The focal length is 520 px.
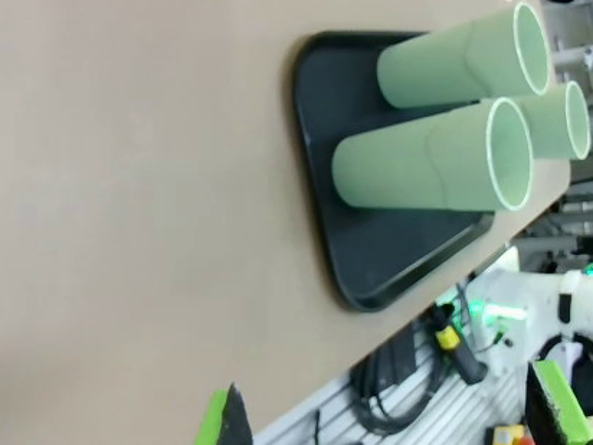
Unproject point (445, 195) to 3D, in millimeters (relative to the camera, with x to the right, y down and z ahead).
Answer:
(112, -20, 384)

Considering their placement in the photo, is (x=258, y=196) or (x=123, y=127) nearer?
(x=123, y=127)

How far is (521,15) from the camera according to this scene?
42.4 centimetres

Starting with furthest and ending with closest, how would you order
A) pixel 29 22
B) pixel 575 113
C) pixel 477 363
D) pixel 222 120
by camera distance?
pixel 477 363 → pixel 575 113 → pixel 222 120 → pixel 29 22

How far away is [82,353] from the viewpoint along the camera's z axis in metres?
0.306

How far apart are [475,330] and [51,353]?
0.775 m

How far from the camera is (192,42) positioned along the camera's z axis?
0.365 meters

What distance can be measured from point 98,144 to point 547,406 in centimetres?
29.4

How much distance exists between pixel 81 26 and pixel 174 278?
0.179 meters

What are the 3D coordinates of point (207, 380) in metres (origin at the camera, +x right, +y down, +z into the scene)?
(-0.066, 0.115, 0.369)

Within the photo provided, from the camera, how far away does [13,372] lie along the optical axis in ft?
0.894

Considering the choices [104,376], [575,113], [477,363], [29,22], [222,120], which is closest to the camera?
[29,22]

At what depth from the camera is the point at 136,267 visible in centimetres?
33.5

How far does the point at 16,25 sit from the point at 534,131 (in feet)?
1.587

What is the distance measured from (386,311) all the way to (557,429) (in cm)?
42.2

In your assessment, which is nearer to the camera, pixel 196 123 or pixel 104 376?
pixel 104 376

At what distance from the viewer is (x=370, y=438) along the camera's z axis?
723 millimetres

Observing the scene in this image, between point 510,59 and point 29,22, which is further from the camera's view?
point 510,59

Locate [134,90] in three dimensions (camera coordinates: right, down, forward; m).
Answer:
(-0.110, -0.087, 0.334)

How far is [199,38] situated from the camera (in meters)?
0.370

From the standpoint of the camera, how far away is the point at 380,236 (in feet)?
1.680

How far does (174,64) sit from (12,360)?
8.88 inches

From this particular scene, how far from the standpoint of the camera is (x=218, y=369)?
1.236 ft
